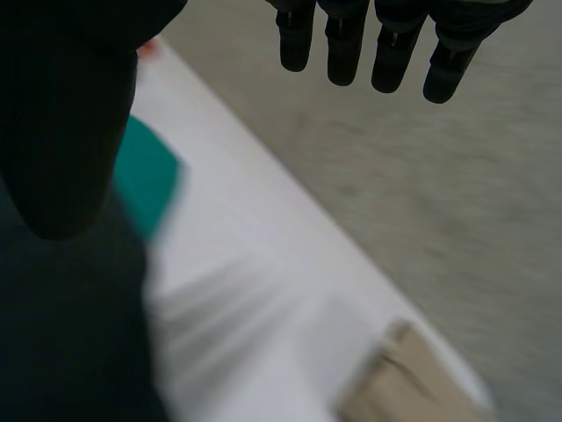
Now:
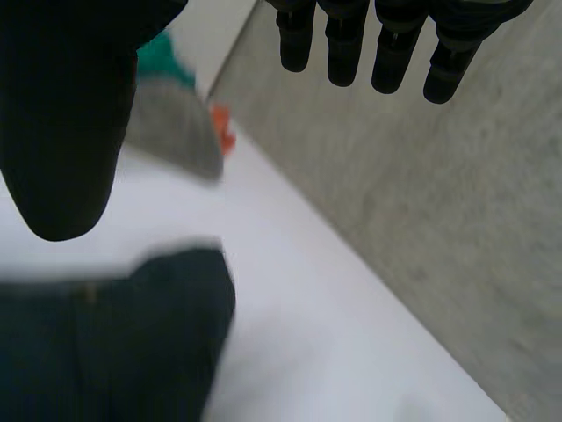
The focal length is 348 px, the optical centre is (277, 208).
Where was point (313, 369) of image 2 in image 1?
[239, 265]
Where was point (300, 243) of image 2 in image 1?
[230, 155]
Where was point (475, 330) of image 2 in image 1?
[399, 240]
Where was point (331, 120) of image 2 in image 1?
[265, 29]
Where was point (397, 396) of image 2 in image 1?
[324, 294]
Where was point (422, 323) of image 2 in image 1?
[351, 238]
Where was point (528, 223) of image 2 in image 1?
[452, 134]
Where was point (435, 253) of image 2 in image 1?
[366, 168]
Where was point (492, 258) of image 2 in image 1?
[418, 171]
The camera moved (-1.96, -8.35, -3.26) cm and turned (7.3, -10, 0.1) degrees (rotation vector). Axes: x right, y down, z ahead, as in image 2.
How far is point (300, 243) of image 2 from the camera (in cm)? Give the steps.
Match in image 1: (230, 155)
Lens distortion: small
Corrected for the turn = (230, 155) rotated by (-7.3, 10, -0.1) degrees = (291, 200)
Parallax in y = 200 − 243 = -43 px
Pixels from centre = 200 − 208 = -8 px
Depth = (focal length × move down − pixels from centre × move ahead) ÷ parallax = (348 × (-8.35) − (-8) × (-3.26)) ÷ (-43) = (-2905.8 − 26.08) ÷ (-43) = -2931.88 ÷ (-43) = 68.2 cm
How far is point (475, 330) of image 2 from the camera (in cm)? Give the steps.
Match in image 1: (399, 240)
Lens distortion: small
Corrected for the turn = (399, 240) rotated by (-7.3, 10, -0.1) degrees = (476, 290)
Parallax in y = 290 − 330 = -40 px
Pixels from centre = 290 − 208 = 82 px
Depth = (focal length × move down − pixels from centre × move ahead) ÷ parallax = (348 × (-8.35) − 82 × (-3.26)) ÷ (-40) = (-2905.8 − (-267.32)) ÷ (-40) = -2638.48 ÷ (-40) = 66.0 cm
